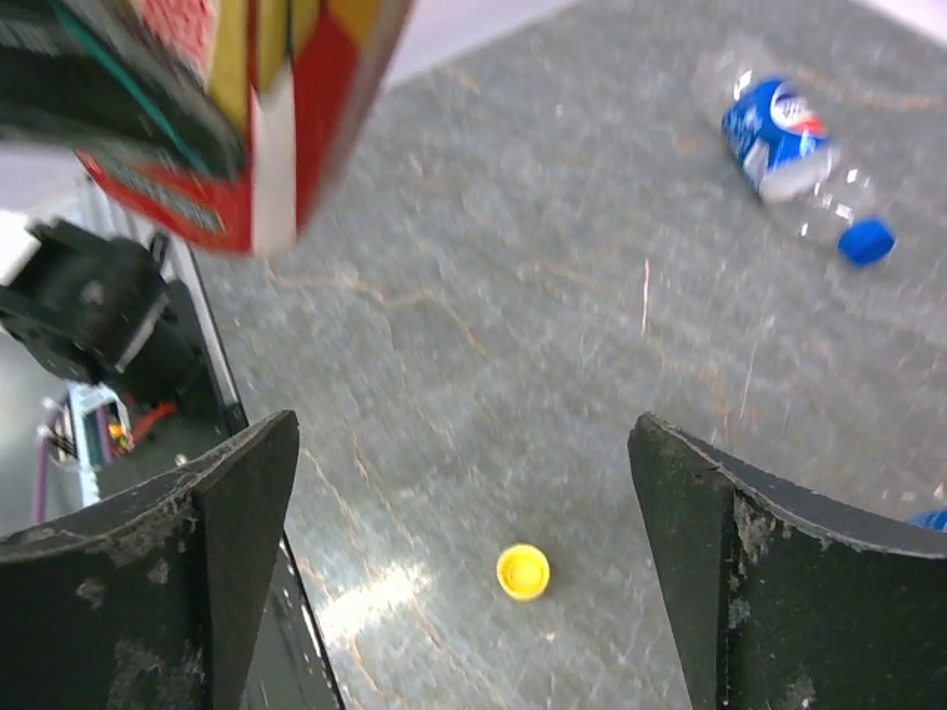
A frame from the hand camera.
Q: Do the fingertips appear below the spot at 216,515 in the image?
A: No
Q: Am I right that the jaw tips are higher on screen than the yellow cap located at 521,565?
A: Yes
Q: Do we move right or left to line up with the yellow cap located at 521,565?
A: Right
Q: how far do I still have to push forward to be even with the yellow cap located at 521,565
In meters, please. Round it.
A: About 0.04 m
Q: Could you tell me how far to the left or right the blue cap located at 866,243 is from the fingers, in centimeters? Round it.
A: Right 27 cm
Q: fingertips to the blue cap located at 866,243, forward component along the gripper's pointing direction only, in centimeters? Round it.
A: About 22 cm
